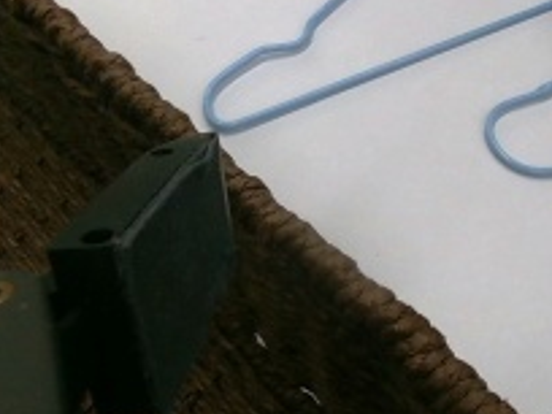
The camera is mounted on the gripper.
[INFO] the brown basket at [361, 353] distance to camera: 12.7 centimeters
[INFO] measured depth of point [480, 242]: 25.4 centimeters
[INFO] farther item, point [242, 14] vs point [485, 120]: point [242, 14]
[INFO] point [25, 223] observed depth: 26.7 centimeters
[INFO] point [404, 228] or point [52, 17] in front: point [52, 17]
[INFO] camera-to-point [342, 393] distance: 16.5 centimeters
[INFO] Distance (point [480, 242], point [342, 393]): 12.1 centimeters
